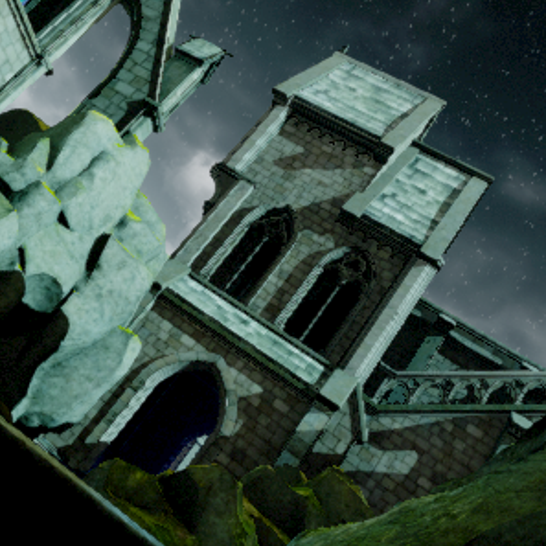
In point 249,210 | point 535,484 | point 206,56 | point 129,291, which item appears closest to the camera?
point 535,484

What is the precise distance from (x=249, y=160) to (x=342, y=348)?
815cm

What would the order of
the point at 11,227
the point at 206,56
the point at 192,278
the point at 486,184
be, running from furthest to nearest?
the point at 486,184
the point at 192,278
the point at 206,56
the point at 11,227

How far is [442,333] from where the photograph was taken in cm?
2367

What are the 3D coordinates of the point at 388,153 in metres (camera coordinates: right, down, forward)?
(4.22, -4.55, 23.02)

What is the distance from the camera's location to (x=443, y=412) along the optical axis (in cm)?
1994

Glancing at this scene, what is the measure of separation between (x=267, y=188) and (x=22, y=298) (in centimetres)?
1103

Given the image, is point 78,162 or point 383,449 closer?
point 78,162

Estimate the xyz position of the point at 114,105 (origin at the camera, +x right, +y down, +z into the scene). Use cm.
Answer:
(-484, -507, 1724)

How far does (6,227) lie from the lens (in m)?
13.2

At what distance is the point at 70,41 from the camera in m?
18.8

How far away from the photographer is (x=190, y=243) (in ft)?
69.5

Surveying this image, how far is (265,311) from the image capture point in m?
20.5

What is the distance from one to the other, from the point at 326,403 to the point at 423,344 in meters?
6.84

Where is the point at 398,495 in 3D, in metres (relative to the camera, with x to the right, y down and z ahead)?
(3.68, 6.80, 18.82)

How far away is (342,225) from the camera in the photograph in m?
22.1

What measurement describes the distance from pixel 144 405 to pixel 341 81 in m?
16.7

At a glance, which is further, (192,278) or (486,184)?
(486,184)

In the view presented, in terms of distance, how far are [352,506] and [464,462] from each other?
597 cm

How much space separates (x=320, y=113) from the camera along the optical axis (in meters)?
23.9

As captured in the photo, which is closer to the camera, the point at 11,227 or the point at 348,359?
the point at 11,227

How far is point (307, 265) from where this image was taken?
2140 centimetres

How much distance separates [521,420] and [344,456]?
5717mm
